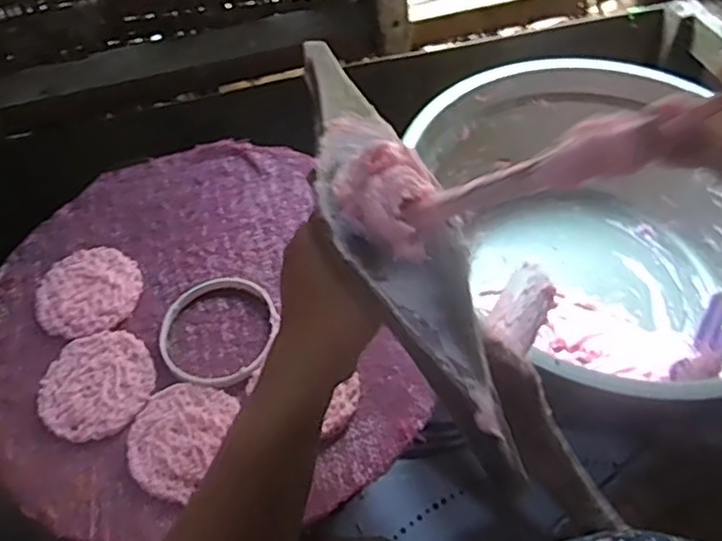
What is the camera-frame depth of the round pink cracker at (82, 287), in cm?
52.4
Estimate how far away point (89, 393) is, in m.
0.470
